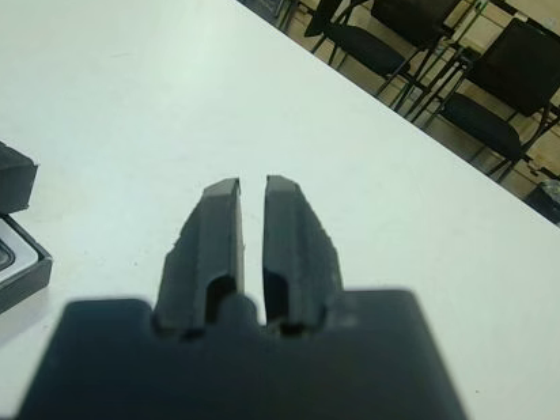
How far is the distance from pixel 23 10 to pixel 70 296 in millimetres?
308

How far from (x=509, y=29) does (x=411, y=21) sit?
529 millimetres

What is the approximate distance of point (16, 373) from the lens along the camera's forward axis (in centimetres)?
15.6

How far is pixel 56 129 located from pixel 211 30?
315mm

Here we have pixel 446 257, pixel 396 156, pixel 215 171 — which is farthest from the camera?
pixel 396 156

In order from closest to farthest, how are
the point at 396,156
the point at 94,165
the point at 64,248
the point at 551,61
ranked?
1. the point at 64,248
2. the point at 94,165
3. the point at 396,156
4. the point at 551,61

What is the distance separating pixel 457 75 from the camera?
8.278ft

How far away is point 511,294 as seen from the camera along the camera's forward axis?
1.265 ft

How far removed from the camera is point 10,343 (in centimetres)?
16.2

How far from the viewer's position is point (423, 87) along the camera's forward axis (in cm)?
254.9

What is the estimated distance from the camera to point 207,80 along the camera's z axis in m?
0.412

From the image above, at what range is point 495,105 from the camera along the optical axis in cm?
246.2

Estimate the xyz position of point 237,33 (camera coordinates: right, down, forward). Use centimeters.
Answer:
(-6.0, -24.6, 55.4)

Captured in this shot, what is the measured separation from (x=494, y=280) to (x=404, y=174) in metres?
0.143

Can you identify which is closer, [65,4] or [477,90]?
[65,4]

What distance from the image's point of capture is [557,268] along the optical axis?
47.0 centimetres

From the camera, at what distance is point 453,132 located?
8.326 feet

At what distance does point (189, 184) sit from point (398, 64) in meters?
2.240

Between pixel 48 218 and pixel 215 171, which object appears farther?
pixel 215 171

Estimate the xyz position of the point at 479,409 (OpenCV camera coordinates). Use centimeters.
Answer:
(12.5, 12.6, 26.5)

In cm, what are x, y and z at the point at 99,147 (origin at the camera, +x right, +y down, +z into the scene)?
(-12.5, -4.3, 27.0)

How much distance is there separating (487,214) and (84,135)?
43.9 cm

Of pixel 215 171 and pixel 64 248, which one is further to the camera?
pixel 215 171
